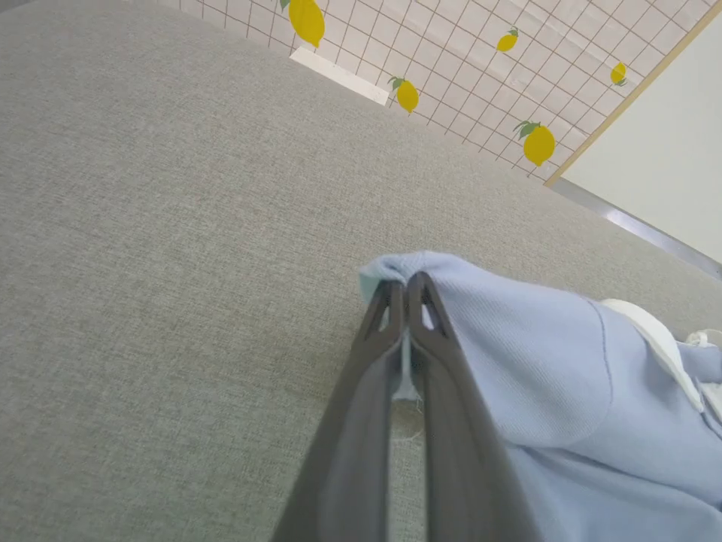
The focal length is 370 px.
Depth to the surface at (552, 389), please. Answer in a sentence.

The range from the camera to the surface at (552, 389) is 13.9cm.

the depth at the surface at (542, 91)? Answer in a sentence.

The surface at (542, 91) appears at a camera distance of 74.6cm.

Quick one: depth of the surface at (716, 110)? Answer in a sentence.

Along the camera's viewing axis, the surface at (716, 110) is 83.5cm out.

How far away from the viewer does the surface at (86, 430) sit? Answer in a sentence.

The distance between the lens and the surface at (86, 430) is 14.2cm.

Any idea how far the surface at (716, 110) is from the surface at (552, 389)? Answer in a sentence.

The straight-line distance between the surface at (716, 110) and the surface at (552, 389) is 119.2cm.

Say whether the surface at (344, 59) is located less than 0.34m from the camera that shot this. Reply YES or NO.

NO

